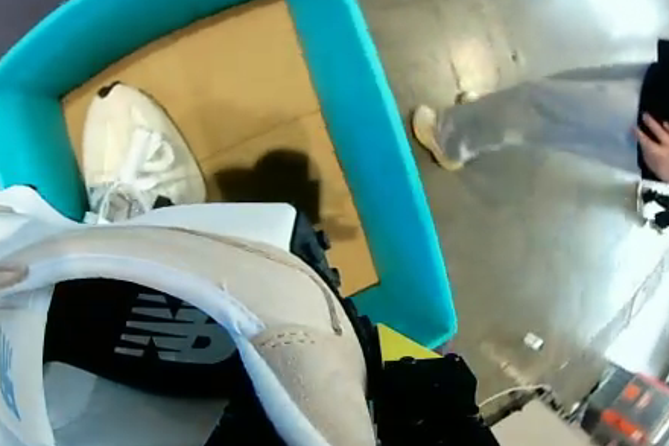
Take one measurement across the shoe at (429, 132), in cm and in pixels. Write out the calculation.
Physical span ≈ 27.2 cm
Endpoints: (416, 109), (449, 169)
Apparent span = √((449 − 416)² + (169 − 109)²) = 68 px
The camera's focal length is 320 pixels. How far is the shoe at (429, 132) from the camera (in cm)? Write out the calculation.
Depth = focal length × physical span / apparent span = 320 × 27.2 / 68 = 128.0 cm
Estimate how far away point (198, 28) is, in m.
0.263
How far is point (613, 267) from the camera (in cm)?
193.6
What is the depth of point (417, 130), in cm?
119.0
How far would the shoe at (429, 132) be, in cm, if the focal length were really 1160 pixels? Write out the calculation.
Depth = focal length × physical span / apparent span = 1160 × 27.2 / 68 = 464.0 cm
